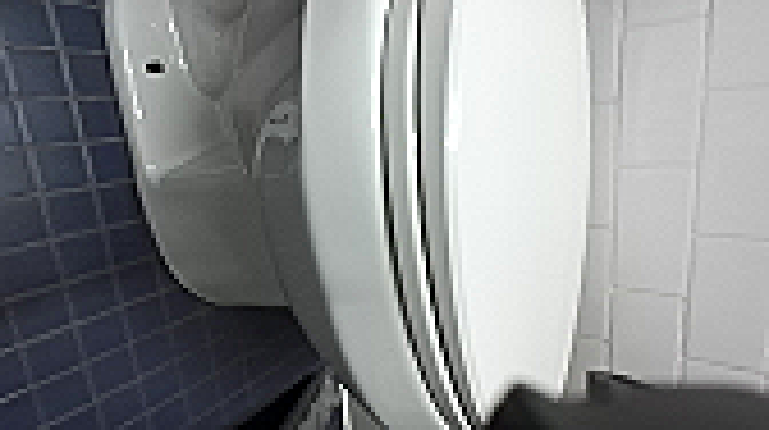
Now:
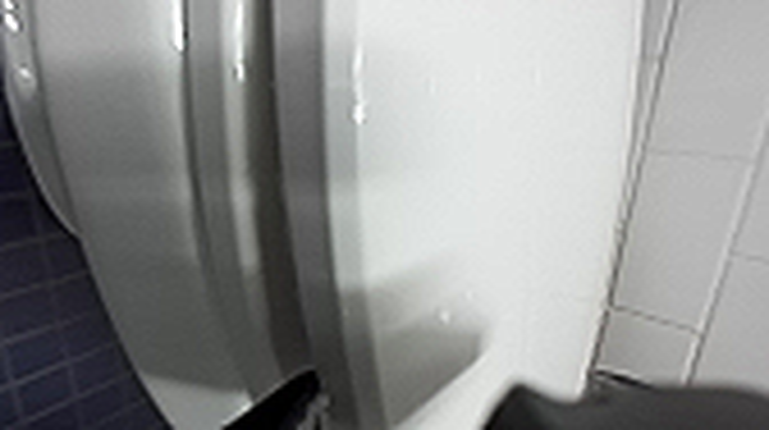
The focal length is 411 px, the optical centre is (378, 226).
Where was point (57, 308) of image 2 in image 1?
[176, 346]
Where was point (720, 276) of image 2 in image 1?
[689, 252]
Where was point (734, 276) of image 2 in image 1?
[699, 250]
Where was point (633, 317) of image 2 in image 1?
[633, 293]
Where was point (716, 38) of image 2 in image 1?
[652, 84]
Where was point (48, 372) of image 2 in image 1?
[173, 399]
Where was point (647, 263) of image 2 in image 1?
[635, 249]
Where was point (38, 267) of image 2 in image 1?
[163, 314]
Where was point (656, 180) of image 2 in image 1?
[630, 187]
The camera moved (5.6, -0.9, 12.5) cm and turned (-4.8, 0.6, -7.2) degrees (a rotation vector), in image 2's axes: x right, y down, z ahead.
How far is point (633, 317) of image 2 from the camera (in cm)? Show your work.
Match in image 1: (633, 293)
Lens distortion: small
Corrected for the turn = (633, 293) rotated by (4.8, -0.6, 7.2) degrees = (616, 288)
Parallax in y = 288 - 317 = -29 px
Pixels from centre = 288 - 226 = 62 px
Depth = (focal length * move down - pixels from centre * move ahead) / parallax = (411 * (-0.9) - 62 * 12.5) / (-29) = (-369.9 - 775) / (-29) = -1144.9 / (-29) = 39.5 cm
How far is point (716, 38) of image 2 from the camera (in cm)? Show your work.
Match in image 1: (652, 84)
Lens distortion: small
Corrected for the turn = (652, 84) rotated by (4.8, -0.6, 7.2) degrees = (672, 82)
Parallax in x = 672 - 716 = -44 px
Pixels from centre = 672 - 378 = 294 px
Depth = (focal length * move right - pixels from centre * move ahead) / parallax = (411 * 5.6 - 294 * 12.5) / (-44) = (2301.6 - 3675) / (-44) = -1373.4 / (-44) = 31.2 cm
